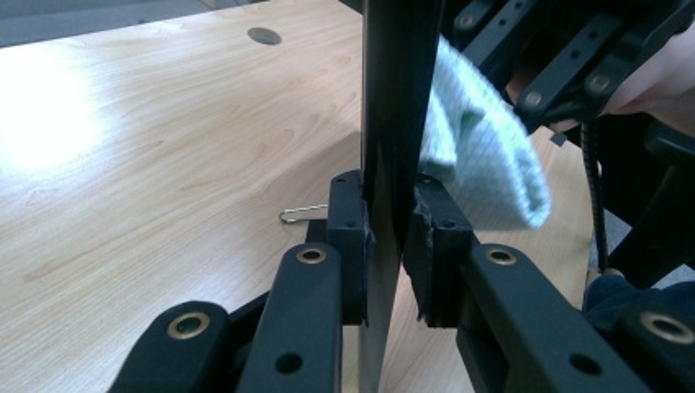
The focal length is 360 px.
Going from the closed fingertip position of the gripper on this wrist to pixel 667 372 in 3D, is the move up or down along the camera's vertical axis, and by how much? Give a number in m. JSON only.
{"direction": "down", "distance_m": 0.018}

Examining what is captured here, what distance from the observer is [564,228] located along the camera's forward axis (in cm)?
42.5

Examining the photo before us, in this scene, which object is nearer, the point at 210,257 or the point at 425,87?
the point at 425,87

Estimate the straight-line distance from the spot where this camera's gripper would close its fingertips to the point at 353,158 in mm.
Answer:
288

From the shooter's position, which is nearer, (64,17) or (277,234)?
(277,234)

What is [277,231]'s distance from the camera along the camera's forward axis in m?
0.303

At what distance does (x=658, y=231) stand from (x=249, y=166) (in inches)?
19.62

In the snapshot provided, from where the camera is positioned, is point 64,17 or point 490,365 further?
point 64,17

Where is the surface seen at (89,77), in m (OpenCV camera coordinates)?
(-0.259, -0.119, 0.356)

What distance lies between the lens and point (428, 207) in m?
0.088

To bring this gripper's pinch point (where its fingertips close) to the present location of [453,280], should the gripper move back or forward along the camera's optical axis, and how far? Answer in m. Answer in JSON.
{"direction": "back", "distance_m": 0.031}

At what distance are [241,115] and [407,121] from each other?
1.131 feet

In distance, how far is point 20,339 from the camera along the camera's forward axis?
0.667 ft

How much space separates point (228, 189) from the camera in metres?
0.317

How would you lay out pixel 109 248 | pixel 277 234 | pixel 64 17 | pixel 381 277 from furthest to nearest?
pixel 64 17 > pixel 277 234 > pixel 109 248 > pixel 381 277

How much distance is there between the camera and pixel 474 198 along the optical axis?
4.83 inches

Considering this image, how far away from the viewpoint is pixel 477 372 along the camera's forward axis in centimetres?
6.9

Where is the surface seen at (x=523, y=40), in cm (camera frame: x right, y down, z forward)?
(7.9, -6.9, 15.7)

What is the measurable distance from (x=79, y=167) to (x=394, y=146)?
1.012ft

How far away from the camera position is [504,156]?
0.108m

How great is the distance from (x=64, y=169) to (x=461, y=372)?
1.143 ft

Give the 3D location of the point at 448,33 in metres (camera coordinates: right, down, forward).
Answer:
(0.046, -0.073, 0.159)

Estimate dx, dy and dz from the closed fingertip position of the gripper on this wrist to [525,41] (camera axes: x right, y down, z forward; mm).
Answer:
(70, -76, 45)

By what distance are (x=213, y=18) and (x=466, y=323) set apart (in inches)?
21.87

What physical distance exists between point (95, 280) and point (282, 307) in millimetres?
237

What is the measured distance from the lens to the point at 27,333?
0.206 metres

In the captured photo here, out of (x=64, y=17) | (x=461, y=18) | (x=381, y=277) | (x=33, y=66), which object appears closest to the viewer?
(x=381, y=277)
